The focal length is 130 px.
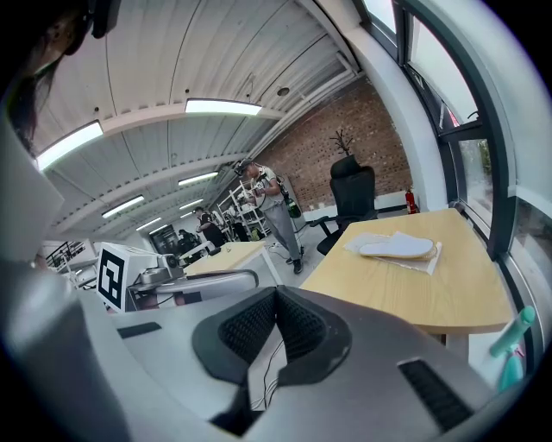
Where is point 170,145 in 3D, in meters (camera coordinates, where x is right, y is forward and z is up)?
(-2.045, 1.871, 1.494)

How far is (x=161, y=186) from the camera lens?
2.989 m

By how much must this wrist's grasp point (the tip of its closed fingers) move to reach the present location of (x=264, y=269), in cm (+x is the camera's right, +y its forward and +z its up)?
(-23.1, 221.9, -79.8)

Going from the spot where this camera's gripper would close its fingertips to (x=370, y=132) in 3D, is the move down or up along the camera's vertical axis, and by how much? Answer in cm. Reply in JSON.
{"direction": "up", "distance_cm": 165.6}

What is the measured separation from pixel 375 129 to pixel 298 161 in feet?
5.850

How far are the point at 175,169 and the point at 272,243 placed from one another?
3.114 metres

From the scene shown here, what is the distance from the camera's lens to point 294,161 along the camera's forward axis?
308.3 centimetres

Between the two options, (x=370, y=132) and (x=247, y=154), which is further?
(x=247, y=154)

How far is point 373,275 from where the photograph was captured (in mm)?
345

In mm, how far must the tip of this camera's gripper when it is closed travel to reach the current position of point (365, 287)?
371

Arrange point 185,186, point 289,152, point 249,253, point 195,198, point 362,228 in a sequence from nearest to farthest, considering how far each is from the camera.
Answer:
1. point 362,228
2. point 249,253
3. point 289,152
4. point 185,186
5. point 195,198

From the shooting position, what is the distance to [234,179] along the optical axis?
4.787 meters

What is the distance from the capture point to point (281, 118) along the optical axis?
7.629 feet

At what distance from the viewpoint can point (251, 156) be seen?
3.616 metres

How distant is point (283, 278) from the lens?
71.27 inches

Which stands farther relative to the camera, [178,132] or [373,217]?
[178,132]

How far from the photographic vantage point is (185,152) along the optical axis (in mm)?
2390

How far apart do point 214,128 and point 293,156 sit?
1.914 metres

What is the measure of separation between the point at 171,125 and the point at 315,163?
9.432ft

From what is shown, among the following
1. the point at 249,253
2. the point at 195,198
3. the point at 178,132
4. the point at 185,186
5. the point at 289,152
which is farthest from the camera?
the point at 195,198

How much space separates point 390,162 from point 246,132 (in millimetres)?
3192

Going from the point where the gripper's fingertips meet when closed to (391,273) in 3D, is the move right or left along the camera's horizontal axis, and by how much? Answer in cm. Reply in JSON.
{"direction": "right", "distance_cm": 35.2}

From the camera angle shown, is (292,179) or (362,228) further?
(292,179)

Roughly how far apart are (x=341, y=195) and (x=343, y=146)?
138.2 centimetres

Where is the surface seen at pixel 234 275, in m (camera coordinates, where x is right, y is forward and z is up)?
(-0.047, 0.133, -0.057)

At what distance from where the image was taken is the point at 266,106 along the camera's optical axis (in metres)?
2.141

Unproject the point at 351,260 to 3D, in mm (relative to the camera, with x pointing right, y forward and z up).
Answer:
(294, 470, -146)
